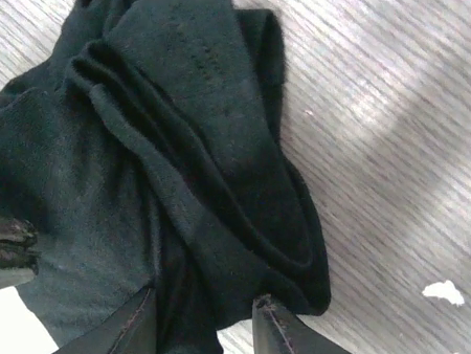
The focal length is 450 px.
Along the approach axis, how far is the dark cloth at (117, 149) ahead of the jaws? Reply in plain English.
Counting only the direction the gripper points, the dark cloth at (117, 149) is ahead of the jaw tips by 2.0 cm.
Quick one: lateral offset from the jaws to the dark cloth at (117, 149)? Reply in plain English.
To line the gripper up with the dark cloth at (117, 149), it needs to move 2.4 cm left.
